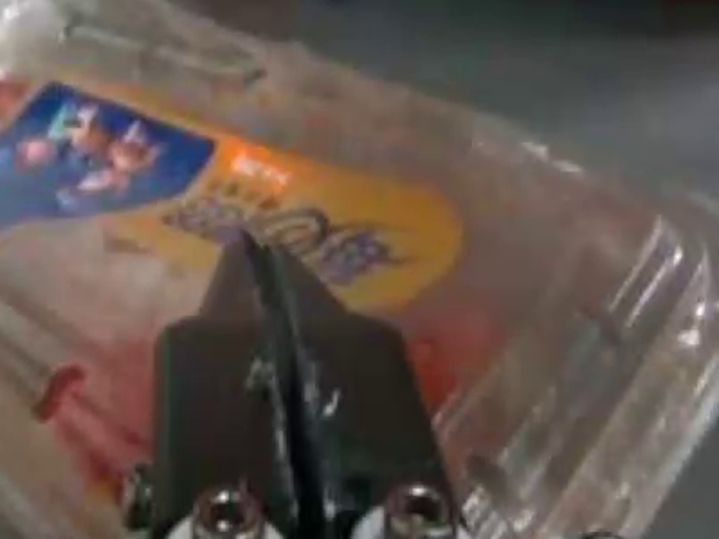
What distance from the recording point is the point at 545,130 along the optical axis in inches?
10.34

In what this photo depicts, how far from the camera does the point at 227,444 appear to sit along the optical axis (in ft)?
0.345

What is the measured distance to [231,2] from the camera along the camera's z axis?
13.85 inches

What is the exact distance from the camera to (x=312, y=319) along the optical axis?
13.0 cm

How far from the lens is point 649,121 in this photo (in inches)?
10.44

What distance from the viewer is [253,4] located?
13.78 inches

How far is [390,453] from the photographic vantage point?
4.24 inches

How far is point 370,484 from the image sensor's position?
0.103m

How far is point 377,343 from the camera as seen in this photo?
0.415ft
